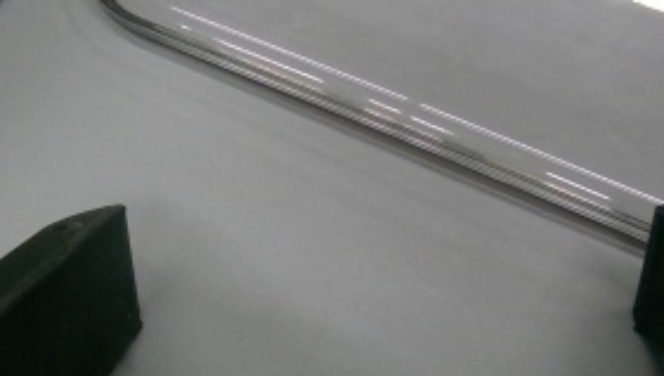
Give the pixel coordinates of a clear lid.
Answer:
(551, 27)

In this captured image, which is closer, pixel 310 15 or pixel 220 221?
pixel 220 221

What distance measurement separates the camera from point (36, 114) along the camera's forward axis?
164 mm

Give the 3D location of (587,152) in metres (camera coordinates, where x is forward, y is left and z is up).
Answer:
(0.150, -0.076, 0.010)

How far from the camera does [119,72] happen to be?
0.557 feet

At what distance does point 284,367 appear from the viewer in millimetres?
130

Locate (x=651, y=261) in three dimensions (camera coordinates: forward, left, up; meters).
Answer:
(0.099, -0.062, -0.014)

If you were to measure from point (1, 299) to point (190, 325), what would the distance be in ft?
0.230

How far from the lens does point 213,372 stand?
0.131m

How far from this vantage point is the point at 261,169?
0.503 feet

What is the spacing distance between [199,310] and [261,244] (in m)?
0.024

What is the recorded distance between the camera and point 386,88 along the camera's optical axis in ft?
0.530

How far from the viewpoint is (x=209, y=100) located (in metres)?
0.164

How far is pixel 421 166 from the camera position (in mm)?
152

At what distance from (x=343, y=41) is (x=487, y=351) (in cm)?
10.5

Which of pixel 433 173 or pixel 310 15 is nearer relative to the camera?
pixel 433 173

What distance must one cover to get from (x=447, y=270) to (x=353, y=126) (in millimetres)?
52
